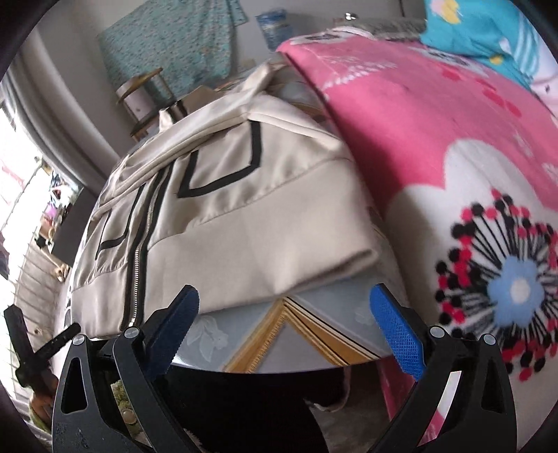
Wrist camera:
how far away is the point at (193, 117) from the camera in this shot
38.4 centimetres.
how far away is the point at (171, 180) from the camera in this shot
27.1 centimetres.
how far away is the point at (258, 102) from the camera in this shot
26.8 centimetres.
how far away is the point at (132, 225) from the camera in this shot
24.9 centimetres.
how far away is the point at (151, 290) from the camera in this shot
17.6 centimetres.
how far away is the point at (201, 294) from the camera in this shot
15.6 centimetres.
